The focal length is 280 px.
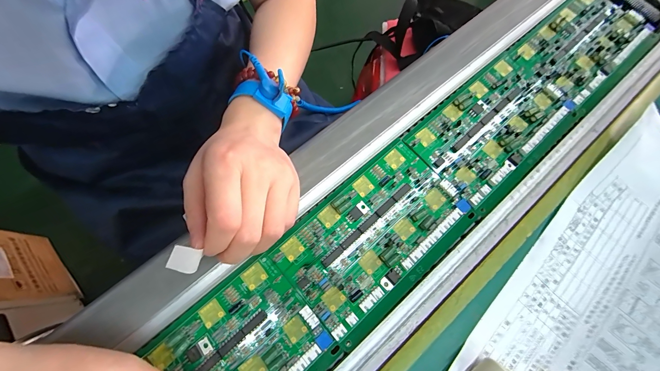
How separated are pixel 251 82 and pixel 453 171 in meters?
0.195

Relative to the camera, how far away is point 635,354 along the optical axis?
0.677ft

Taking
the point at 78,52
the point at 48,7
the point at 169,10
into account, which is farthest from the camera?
the point at 169,10

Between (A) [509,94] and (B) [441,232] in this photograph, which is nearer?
(B) [441,232]

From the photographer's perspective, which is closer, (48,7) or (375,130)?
(48,7)

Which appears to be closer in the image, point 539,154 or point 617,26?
point 539,154

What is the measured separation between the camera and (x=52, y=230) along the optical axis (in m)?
0.954

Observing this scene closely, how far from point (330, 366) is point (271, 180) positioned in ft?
0.472

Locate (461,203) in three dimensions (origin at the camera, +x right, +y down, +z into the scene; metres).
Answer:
(0.114, 0.015, 0.243)

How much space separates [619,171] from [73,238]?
1381mm

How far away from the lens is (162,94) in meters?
0.241

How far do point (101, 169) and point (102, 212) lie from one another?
54 millimetres

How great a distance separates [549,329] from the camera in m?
0.208

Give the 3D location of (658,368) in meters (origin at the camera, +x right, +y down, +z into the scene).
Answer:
(0.236, 0.132, 0.202)

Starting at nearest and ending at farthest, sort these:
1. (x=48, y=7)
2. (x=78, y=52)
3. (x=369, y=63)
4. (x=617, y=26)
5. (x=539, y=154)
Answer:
(x=48, y=7), (x=78, y=52), (x=539, y=154), (x=617, y=26), (x=369, y=63)

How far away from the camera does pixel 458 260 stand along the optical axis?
0.225m

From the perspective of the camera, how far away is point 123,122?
233 millimetres

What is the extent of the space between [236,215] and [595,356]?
0.899 ft

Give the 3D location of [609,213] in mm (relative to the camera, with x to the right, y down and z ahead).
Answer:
(232, 23, 233)

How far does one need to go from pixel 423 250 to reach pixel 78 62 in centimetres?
27.9

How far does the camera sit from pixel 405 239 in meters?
0.233

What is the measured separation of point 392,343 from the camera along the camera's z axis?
0.202m

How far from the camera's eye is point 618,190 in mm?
237
